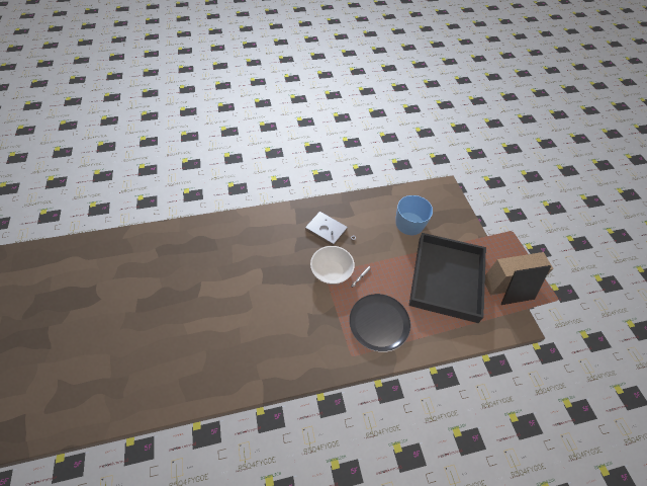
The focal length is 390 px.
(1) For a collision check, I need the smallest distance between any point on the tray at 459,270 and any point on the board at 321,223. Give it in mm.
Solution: 201 mm
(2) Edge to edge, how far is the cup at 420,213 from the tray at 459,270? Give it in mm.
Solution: 13 mm
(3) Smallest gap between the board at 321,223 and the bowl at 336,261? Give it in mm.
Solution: 28 mm
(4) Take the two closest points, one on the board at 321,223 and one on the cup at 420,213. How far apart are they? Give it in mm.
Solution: 139 mm
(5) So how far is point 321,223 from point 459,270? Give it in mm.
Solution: 392 mm
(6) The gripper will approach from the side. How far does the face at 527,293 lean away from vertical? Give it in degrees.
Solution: 16°
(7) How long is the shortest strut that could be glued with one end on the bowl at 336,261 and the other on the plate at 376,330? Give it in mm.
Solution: 58 mm
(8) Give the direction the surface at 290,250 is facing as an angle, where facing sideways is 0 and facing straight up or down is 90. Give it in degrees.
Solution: 90°
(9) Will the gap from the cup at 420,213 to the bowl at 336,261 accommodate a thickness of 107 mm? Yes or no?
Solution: yes
